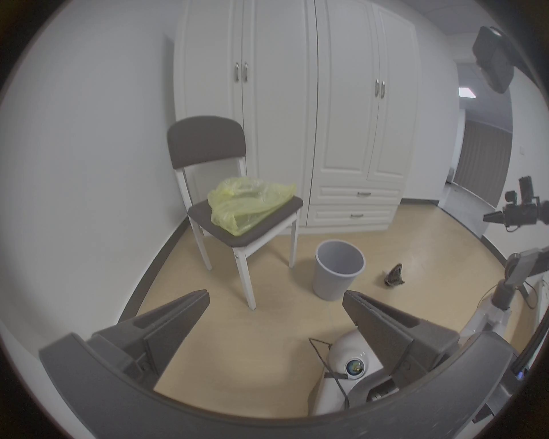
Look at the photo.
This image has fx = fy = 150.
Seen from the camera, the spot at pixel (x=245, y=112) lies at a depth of 67.3 cm.
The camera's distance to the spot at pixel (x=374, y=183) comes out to 90.6 cm.
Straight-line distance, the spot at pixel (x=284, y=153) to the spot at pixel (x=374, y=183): 66.5 cm.
